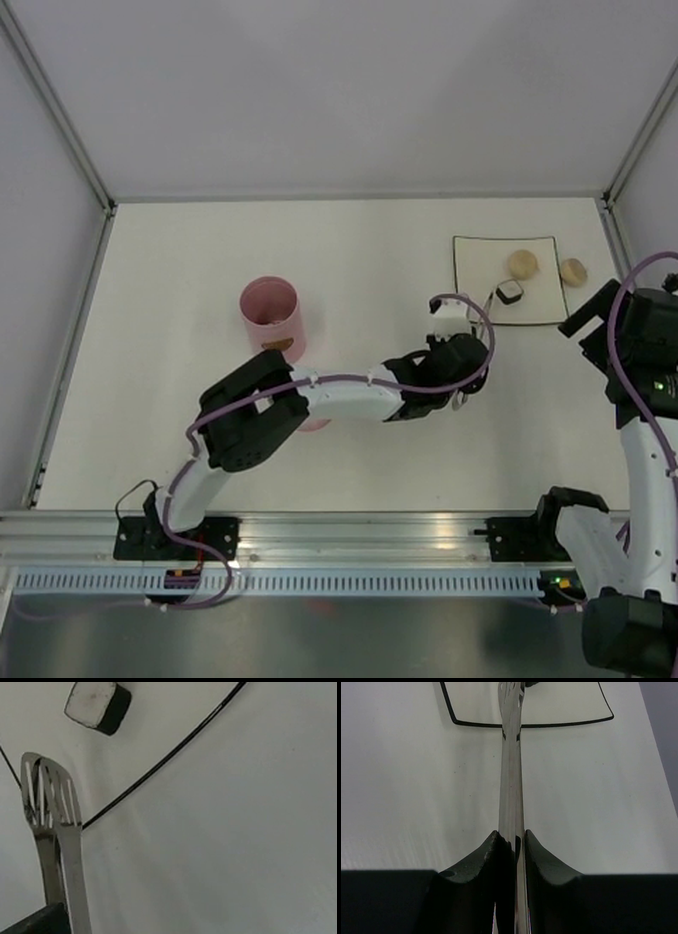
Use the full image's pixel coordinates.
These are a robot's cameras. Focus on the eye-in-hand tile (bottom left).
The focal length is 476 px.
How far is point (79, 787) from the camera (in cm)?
40.2
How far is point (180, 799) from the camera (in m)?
0.37
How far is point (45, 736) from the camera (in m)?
0.41
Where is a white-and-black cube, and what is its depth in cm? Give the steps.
Location: (97, 700)
Opposite edges: (71, 689), (123, 715)
Size in pixels = √((123 − 71)² + (715 − 689)²) = 58 px
True size ≈ 4.6 cm
Depth = focal length × true size ÷ size in pixels = 476 × 4.6 ÷ 58 = 37.8 cm
